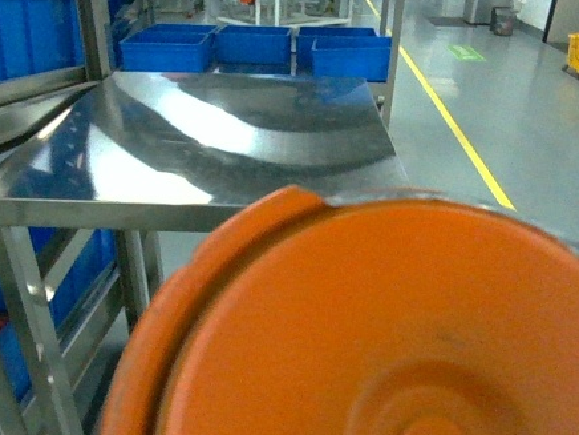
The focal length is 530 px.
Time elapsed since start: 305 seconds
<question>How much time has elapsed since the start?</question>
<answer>305 seconds have elapsed since the start.</answer>
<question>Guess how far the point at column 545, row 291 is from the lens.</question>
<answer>about 0.100 metres</answer>
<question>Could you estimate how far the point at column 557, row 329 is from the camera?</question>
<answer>about 0.099 metres</answer>
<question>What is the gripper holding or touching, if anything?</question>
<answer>No gripper visible; can't tell</answer>
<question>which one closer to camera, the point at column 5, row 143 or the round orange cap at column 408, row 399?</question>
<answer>the round orange cap at column 408, row 399</answer>
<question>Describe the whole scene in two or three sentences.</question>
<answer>A large, round orange object fills the lower right of the view, close to the camera and slightly blurred. Behind it is a shiny metal table, with blue bins beyond it and along the left side. The floor is grey-green with a yellow line running along it, as in a factory or workshop.</answer>
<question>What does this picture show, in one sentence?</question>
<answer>It shows an indoor work area with a shiny metal table and blue bins, partly blocked by a big round orange object close to the camera.</answer>
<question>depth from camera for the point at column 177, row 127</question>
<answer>about 0.861 metres</answer>
